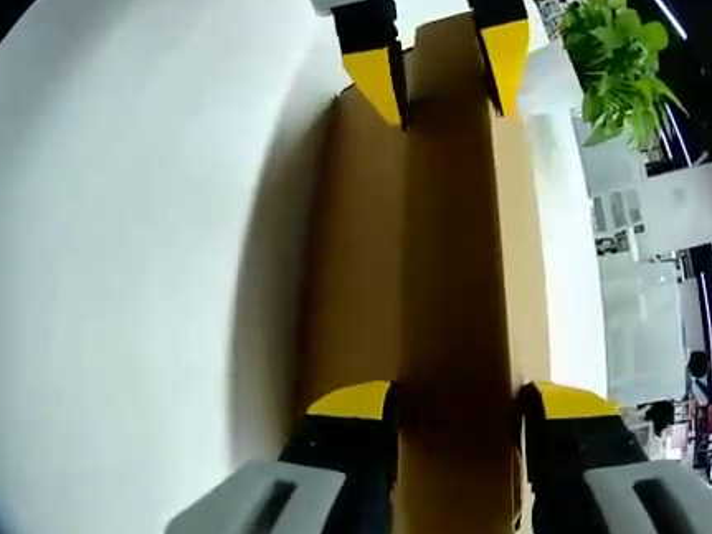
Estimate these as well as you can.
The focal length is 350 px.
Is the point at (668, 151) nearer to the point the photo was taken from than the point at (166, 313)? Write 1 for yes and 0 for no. 0
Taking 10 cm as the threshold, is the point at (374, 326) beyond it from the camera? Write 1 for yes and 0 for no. 1
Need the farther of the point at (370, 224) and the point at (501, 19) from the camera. The point at (370, 224)
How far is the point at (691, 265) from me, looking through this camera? ~341.9 cm
